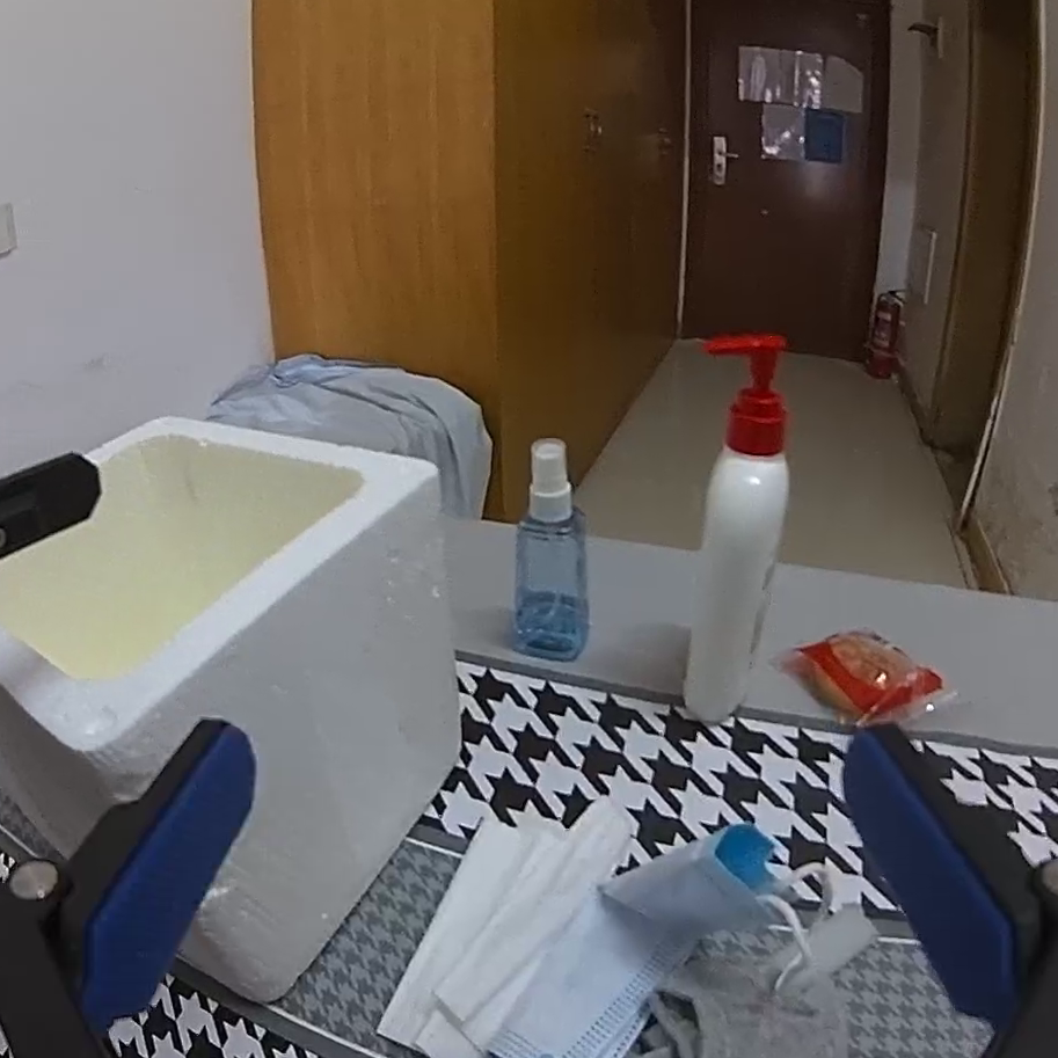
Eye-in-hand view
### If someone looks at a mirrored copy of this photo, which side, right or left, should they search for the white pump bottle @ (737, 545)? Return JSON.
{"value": "left"}

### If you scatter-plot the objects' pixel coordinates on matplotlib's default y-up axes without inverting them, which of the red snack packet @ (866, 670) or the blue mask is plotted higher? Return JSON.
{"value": "the blue mask"}

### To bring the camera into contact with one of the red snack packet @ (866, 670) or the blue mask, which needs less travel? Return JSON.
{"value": "the blue mask"}

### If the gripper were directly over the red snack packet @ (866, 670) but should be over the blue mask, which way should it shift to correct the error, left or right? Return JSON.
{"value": "left"}

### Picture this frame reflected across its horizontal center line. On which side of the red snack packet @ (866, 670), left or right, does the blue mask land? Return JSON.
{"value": "left"}

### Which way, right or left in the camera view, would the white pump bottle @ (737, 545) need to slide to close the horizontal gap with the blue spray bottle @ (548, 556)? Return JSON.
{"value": "left"}

